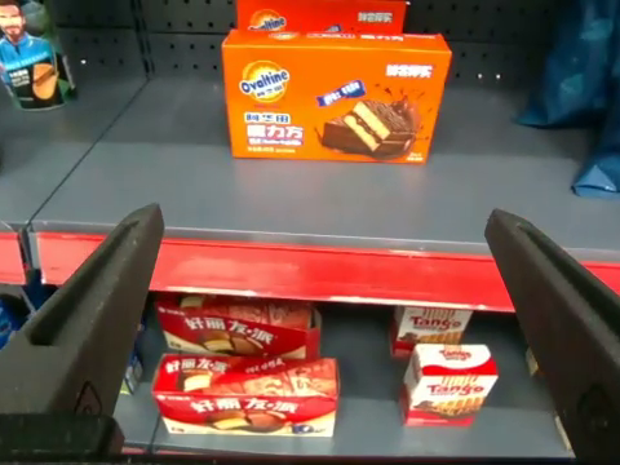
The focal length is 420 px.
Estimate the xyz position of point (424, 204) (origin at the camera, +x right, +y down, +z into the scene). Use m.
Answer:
(0.090, -0.022, 0.338)

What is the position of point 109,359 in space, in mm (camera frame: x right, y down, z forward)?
(-42, 26, 87)

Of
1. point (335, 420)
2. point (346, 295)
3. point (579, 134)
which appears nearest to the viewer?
point (346, 295)

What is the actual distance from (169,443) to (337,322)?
29.3cm

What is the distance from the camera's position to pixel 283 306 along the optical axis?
0.589 metres

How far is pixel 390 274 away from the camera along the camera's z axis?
30.7 centimetres

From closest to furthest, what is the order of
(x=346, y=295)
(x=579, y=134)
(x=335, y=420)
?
(x=346, y=295) → (x=579, y=134) → (x=335, y=420)

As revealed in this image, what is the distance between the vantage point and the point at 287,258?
0.998 ft

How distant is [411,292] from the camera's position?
310 millimetres

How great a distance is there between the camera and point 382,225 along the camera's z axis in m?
0.317

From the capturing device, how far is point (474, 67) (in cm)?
49.8

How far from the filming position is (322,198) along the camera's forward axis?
1.106ft

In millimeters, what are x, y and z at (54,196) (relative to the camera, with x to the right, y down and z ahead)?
(-204, -29, 335)

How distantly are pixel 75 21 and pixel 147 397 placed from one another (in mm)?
498

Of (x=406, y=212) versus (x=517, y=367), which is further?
(x=517, y=367)

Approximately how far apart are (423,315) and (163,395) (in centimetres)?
35.6

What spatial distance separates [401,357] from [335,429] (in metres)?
0.149

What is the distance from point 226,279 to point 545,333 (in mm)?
243

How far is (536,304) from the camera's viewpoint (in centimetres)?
10.0

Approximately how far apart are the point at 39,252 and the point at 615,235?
42.2 cm

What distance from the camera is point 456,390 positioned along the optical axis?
0.521 meters

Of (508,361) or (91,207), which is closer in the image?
(91,207)

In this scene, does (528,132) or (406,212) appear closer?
(406,212)
